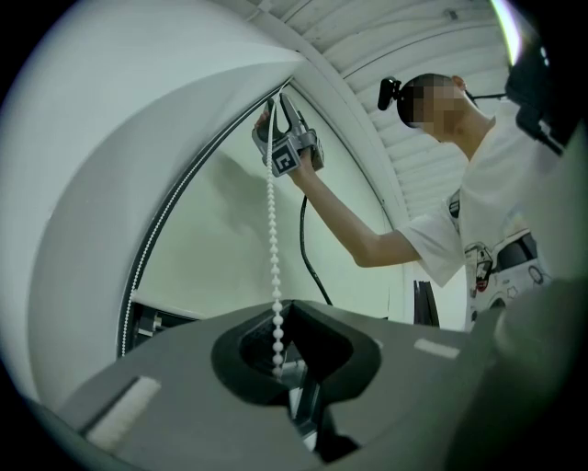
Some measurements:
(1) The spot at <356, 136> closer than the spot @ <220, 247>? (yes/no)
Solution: No.
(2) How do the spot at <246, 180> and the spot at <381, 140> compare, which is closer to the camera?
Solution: The spot at <246, 180>.
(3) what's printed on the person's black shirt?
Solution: shirt is white, with a car print
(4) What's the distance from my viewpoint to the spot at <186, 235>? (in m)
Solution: Roughly 0.236m.
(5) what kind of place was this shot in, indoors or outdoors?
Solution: indoors, white-walled room
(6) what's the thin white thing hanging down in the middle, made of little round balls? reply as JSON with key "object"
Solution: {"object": "bead chain"}
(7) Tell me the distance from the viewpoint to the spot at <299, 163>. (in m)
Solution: Roughly 0.245m.
